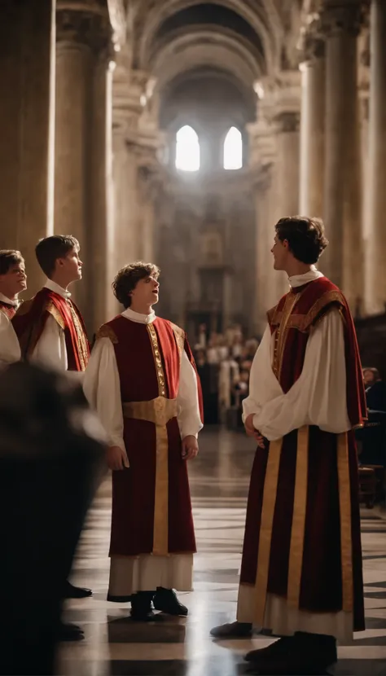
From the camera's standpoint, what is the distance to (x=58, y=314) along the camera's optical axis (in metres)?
5.28

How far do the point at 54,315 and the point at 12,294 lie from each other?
0.37 m

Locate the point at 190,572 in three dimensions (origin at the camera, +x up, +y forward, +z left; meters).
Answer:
(-1.17, 4.90, 0.01)

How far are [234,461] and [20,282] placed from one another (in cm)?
855

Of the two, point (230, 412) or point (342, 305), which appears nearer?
point (342, 305)

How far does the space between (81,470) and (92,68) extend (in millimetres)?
15003

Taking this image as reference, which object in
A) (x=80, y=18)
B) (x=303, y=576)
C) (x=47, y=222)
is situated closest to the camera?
(x=303, y=576)

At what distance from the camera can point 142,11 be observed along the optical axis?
29359mm

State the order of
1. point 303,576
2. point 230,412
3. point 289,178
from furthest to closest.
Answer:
point 289,178 → point 230,412 → point 303,576

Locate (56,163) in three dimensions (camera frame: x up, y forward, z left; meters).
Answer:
(2.69, 15.16, 2.10)

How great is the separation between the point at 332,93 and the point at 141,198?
16920 mm

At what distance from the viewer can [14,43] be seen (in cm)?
1059

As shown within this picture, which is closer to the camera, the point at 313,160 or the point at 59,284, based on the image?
the point at 59,284

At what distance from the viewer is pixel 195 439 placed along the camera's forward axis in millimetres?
5102

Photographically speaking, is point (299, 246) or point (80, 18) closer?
point (299, 246)

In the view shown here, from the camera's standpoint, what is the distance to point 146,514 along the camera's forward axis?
4.88 meters

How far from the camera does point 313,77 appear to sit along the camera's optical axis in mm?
18469

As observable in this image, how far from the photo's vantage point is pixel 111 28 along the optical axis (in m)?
16.6

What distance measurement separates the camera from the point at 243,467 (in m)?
12.8

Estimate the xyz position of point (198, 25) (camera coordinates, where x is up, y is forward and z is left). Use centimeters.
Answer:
(1080, 3406, -18)

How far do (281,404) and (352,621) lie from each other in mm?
923

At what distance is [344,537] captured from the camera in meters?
4.02

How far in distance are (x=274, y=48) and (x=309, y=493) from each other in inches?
1040
